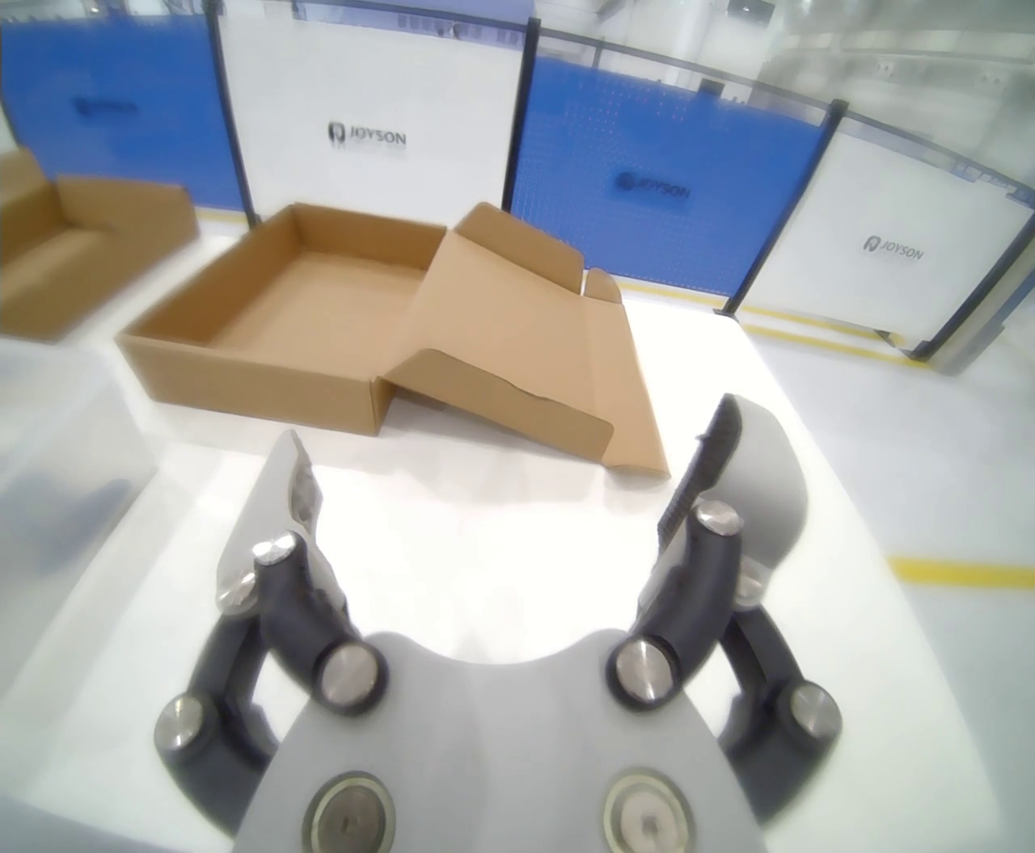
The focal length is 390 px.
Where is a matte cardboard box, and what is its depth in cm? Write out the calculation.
Location: (328, 309)
Endpoints: (185, 285), (634, 348)
Apparent span = sqrt((634 - 185)**2 + (348 - 285)**2) = 453 px
Actual span ~ 48.9 cm
Distance from the camera = focal length * actual span / apparent span = 390 * 48.9 / 453 = 42.1 cm
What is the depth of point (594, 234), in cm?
224.7
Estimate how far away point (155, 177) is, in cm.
216.6
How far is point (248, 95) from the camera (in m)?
1.87
